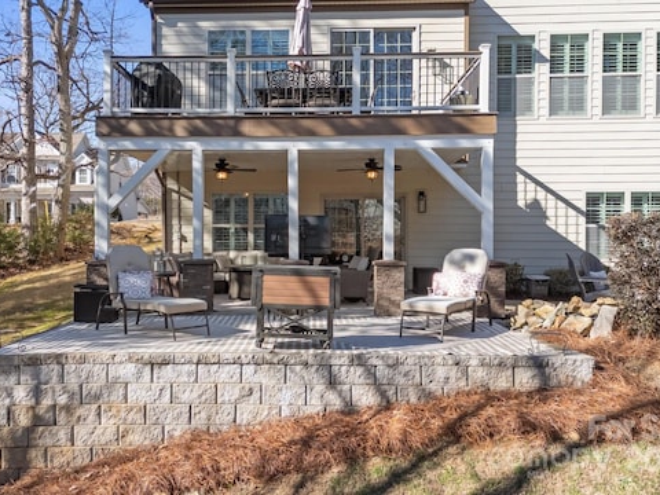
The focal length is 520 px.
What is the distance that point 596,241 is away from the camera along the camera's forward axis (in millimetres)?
10690

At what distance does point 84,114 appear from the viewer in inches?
576

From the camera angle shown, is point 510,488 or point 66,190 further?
point 66,190

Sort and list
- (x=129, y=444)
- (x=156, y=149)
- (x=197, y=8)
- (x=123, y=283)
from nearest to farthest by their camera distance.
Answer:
(x=129, y=444), (x=123, y=283), (x=156, y=149), (x=197, y=8)

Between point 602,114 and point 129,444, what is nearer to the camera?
point 129,444

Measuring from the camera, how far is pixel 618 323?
6.36 meters

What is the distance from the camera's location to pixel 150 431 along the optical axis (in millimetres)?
4638

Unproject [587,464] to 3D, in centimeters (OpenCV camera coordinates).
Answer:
(191, 162, 407)

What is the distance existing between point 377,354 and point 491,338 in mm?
1779

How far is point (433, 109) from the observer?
322 inches

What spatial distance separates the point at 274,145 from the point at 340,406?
14.0 feet

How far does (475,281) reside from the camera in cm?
661

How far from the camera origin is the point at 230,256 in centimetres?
1015

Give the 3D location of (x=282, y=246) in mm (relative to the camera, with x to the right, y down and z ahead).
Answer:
(-795, -11, 8644)

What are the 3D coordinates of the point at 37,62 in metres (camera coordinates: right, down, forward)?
(-7.82, -4.95, 13.48)

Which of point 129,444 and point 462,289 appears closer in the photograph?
point 129,444

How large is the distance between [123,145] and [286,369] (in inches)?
183

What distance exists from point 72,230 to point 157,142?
31.1 feet

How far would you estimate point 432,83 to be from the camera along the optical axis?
10.4m

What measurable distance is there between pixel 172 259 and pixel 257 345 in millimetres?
3949

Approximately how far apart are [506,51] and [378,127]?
180 inches

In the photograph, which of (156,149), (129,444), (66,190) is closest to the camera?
(129,444)

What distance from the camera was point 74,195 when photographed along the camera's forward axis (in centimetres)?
3036
